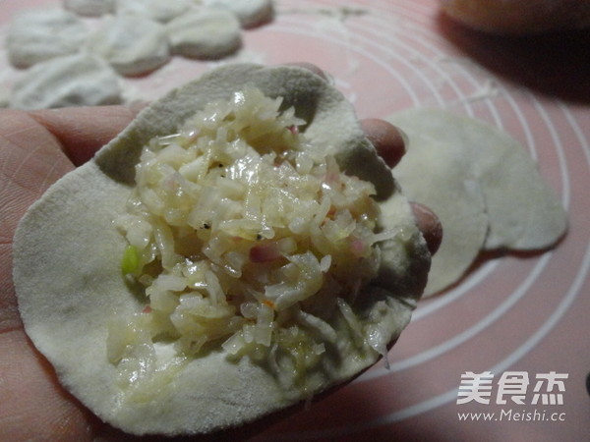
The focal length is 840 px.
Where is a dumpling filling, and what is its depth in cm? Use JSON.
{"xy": [241, 242], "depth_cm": 18.2}
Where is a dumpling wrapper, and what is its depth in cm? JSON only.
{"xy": [99, 289], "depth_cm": 19.1}
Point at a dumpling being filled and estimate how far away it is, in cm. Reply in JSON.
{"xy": [220, 256], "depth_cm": 18.3}
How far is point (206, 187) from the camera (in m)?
0.187
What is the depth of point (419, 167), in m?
0.283
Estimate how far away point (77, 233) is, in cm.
19.2
